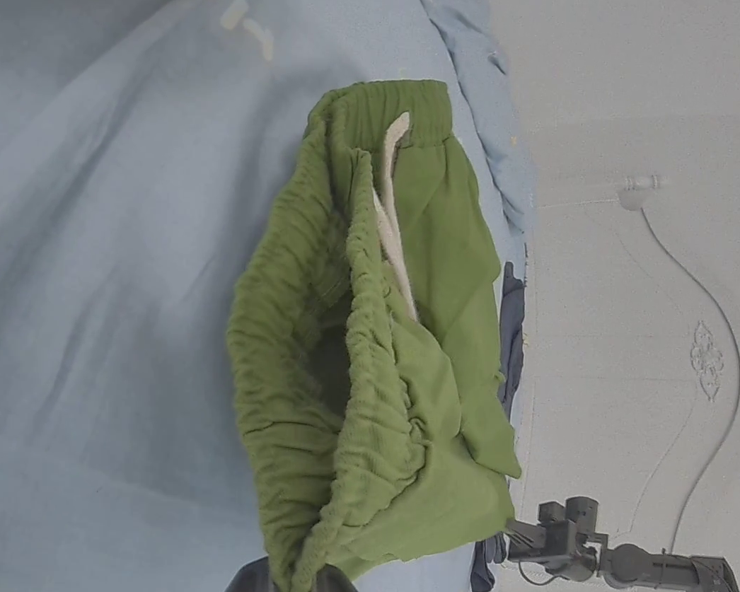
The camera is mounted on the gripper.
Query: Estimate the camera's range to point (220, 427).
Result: Around 0.116 m.
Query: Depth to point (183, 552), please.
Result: 0.092 m from the camera.
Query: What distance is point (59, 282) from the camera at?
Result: The camera is 0.074 m from point (59, 282).
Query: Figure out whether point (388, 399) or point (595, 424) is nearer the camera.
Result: Point (388, 399), I think.
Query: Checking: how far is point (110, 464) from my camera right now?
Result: 0.077 m from the camera.
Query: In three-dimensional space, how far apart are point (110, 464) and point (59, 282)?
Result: 0.053 m
